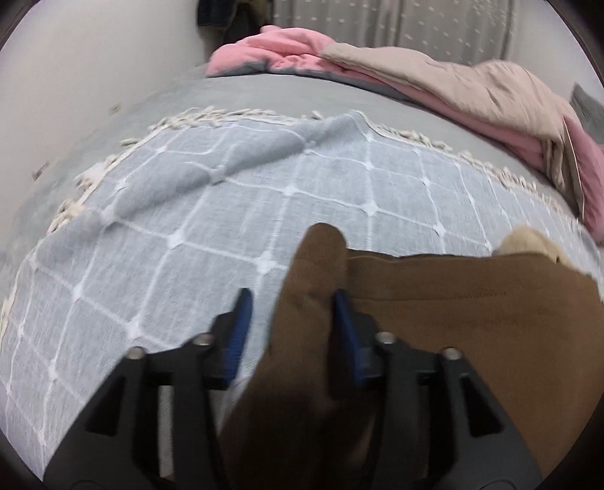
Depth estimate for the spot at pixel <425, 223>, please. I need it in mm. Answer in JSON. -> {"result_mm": 178}
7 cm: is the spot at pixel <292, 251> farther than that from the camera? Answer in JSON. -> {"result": true}
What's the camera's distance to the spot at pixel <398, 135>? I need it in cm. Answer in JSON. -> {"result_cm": 28.8}
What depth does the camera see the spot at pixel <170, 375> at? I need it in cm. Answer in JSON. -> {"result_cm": 6.3}
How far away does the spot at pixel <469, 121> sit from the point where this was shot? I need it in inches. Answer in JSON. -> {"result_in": 14.5}
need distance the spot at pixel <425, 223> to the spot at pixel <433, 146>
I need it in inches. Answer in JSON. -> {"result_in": 7.5}
